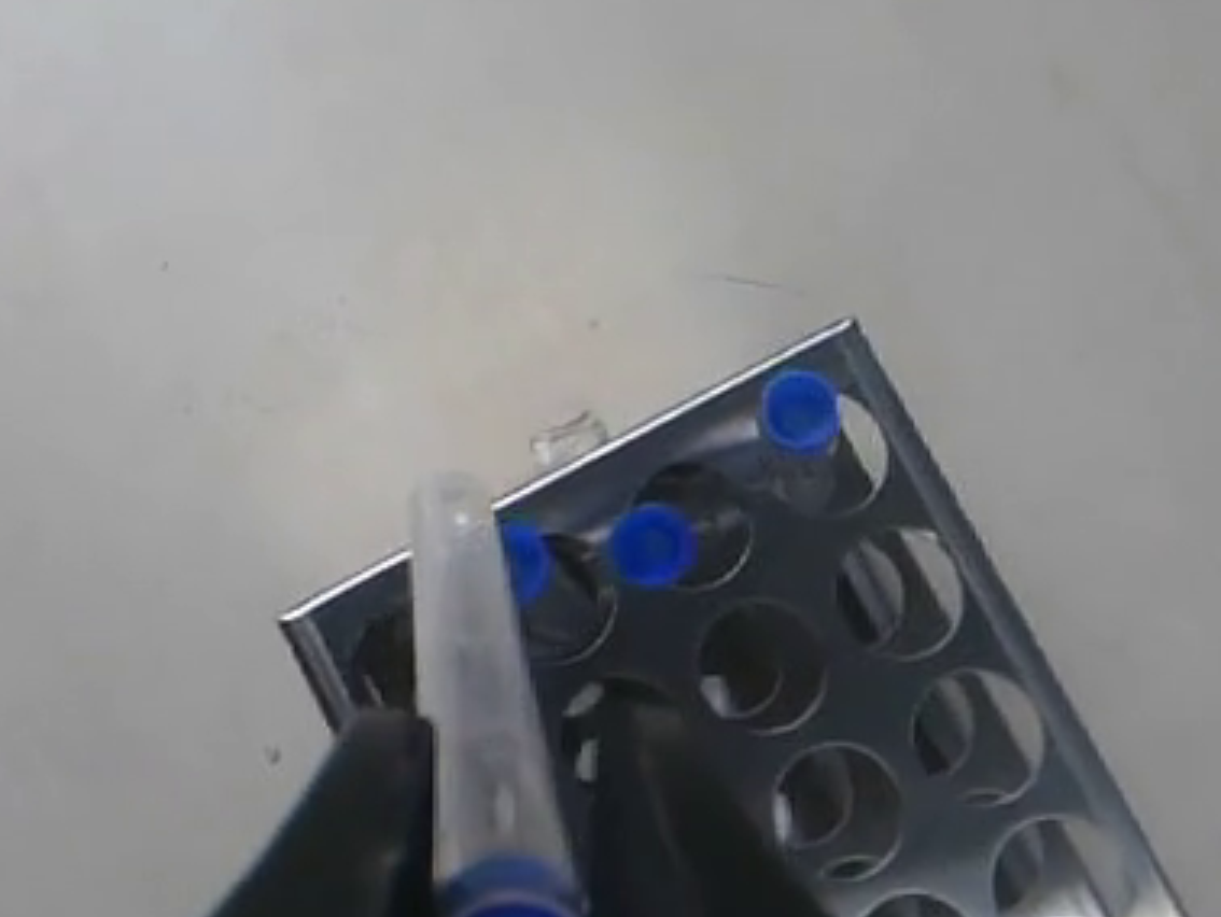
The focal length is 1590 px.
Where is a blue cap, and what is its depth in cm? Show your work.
Position in the image: (799, 405)
Opposite edges: (801, 372), (801, 453)
Size in the image = 453 - 372 = 81 px
True size ~ 1.2 cm
Depth = focal length * true size / size in the image = 1590 * 1.2 / 81 = 23.6 cm
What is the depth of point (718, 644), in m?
0.264
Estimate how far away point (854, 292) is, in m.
0.361
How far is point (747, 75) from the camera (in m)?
0.368
